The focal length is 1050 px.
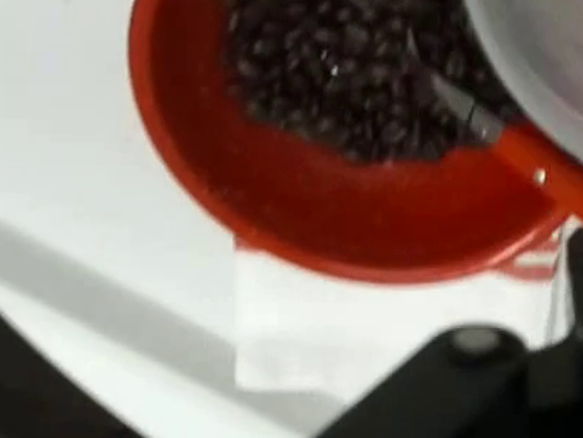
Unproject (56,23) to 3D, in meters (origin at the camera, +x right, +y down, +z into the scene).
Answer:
(-0.089, -0.077, 0.435)

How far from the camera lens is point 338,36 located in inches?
14.85

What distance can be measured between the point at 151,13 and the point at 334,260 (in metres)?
0.117

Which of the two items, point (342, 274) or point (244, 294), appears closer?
point (342, 274)

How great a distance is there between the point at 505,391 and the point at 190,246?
0.390 m

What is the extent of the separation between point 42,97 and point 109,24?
50 mm

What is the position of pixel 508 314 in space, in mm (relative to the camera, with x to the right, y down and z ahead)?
(97, 44, 466)

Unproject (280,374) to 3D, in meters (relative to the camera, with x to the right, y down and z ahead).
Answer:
(-0.004, 0.075, 0.524)

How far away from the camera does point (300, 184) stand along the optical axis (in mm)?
422

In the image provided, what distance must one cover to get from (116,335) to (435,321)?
151 millimetres

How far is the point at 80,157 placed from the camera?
477mm

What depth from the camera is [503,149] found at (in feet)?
1.202

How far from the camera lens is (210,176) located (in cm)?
40.7

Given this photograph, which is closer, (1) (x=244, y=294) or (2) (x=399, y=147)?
(2) (x=399, y=147)

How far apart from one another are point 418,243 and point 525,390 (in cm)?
29.4

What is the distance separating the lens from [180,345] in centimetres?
53.2

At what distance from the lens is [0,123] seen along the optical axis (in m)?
0.475

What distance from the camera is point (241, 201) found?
1.353 ft

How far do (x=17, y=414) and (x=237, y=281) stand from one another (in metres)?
0.812

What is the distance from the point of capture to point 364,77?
0.387 metres
